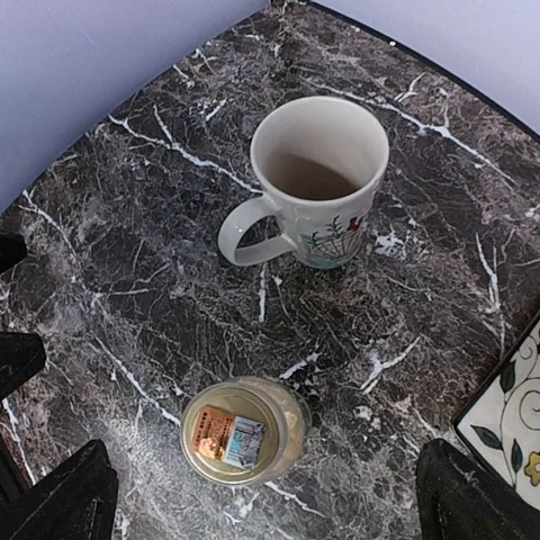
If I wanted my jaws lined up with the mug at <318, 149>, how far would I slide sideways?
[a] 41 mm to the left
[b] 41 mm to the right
b

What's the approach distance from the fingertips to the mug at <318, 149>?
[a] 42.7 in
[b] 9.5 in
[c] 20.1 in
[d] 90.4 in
b

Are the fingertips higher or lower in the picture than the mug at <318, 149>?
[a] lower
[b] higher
a

